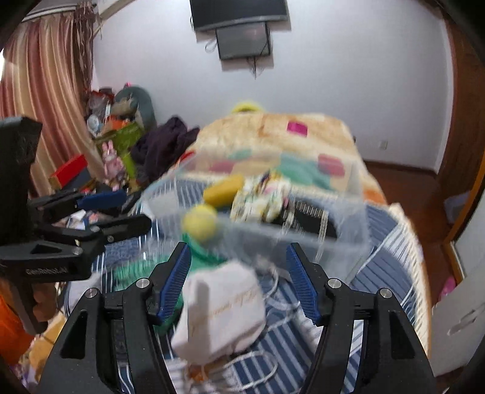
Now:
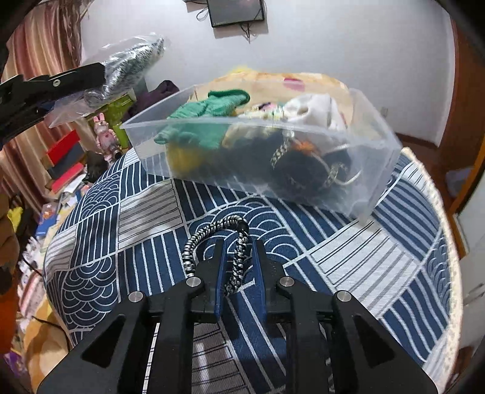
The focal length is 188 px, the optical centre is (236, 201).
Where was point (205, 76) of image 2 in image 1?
[212, 109]
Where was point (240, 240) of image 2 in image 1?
hidden
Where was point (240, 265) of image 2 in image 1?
hidden
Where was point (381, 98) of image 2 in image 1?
[381, 131]
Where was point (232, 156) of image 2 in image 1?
[241, 245]
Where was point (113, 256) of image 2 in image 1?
hidden
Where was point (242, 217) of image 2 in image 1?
hidden
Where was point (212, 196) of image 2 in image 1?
hidden
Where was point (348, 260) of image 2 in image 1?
hidden
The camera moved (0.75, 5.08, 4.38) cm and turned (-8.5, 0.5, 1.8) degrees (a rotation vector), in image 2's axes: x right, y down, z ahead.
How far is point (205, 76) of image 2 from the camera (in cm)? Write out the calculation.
Match in image 1: (212, 109)
Lens distortion: too large to triangulate
Depth ≈ 131.2 cm
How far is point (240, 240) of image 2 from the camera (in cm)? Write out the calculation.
Match in image 1: hidden, so can't triangulate
Depth ≈ 13.5 cm
